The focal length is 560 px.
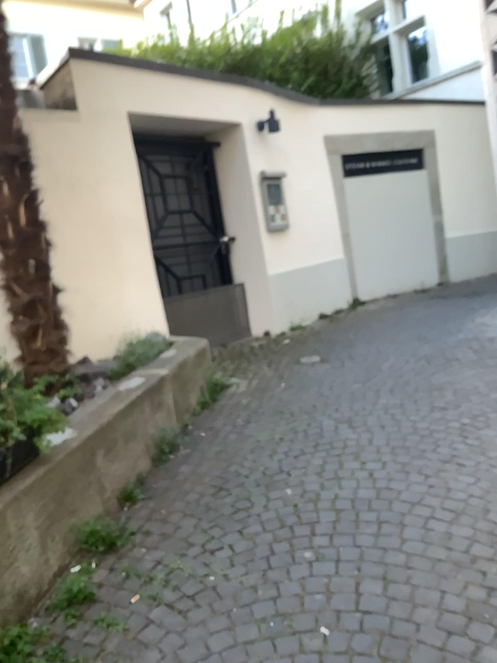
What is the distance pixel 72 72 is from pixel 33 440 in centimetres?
315

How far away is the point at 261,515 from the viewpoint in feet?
7.71

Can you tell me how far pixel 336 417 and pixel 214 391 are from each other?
3.18 ft

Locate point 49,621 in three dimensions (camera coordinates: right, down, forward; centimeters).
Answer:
(-66, 99, 186)

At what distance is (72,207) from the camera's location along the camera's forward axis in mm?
4109

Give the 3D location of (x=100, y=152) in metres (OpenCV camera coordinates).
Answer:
(-1.12, -1.31, 4.28)

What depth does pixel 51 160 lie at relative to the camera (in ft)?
13.1

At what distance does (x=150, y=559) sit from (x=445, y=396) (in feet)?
6.89

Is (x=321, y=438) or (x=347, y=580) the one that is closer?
(x=347, y=580)

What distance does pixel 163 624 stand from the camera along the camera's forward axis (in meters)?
1.79

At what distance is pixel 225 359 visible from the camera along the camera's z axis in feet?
16.0

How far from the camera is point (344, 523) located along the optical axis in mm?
2203

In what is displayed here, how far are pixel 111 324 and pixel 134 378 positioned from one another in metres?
1.19

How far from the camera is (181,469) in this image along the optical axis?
2.92 metres

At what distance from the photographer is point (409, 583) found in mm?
1825

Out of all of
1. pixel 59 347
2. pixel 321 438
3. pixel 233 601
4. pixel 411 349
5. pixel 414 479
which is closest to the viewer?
pixel 233 601

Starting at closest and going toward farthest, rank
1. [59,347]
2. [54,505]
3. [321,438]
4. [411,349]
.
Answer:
1. [54,505]
2. [321,438]
3. [59,347]
4. [411,349]

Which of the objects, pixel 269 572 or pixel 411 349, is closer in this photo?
pixel 269 572

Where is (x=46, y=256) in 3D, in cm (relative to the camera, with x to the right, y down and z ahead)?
(-115, -39, 321)

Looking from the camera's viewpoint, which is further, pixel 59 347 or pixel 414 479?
pixel 59 347

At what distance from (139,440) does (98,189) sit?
2175 mm

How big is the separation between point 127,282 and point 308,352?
1.66 m

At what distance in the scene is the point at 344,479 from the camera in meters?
2.56
